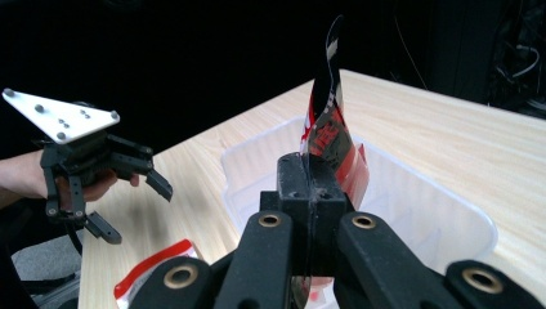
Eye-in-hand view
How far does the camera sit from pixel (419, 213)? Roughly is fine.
24 cm.
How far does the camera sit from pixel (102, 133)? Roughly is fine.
31 cm.
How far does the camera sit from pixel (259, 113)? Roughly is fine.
59 cm.
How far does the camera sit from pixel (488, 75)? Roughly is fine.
118 cm.
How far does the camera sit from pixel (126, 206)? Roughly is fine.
44 cm.
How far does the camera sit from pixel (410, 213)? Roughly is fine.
25 cm.
